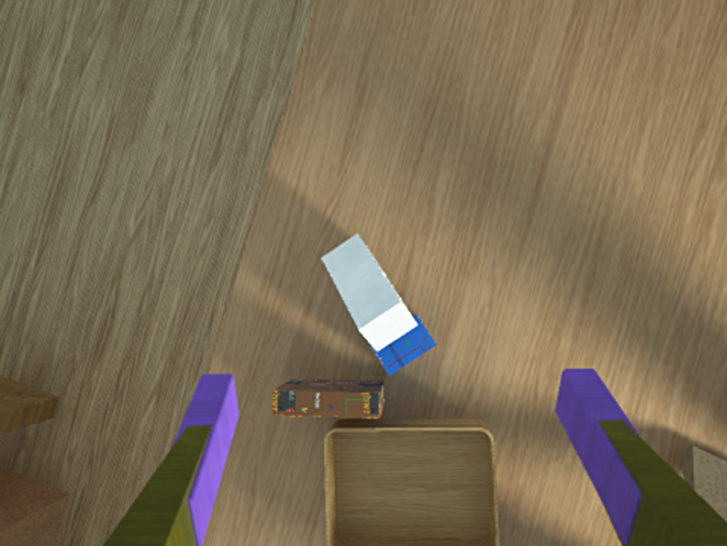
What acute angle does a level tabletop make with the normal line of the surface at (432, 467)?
about 90 degrees
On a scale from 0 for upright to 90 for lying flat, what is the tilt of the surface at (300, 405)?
about 90 degrees
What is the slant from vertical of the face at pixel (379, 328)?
about 40 degrees
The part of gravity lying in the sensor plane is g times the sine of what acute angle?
about 6 degrees
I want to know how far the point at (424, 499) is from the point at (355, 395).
about 0.14 meters
